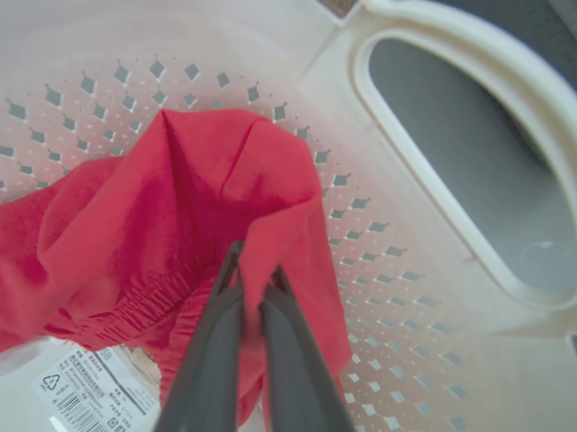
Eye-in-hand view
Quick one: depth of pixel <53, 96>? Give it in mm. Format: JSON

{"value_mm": 101}

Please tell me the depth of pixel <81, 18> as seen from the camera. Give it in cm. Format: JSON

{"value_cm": 8.3}

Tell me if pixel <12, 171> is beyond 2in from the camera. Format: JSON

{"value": true}

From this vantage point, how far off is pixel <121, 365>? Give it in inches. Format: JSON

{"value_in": 6.7}

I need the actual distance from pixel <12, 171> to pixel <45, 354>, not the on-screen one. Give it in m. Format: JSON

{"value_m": 0.111}

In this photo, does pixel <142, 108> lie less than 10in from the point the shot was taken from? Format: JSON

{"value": true}

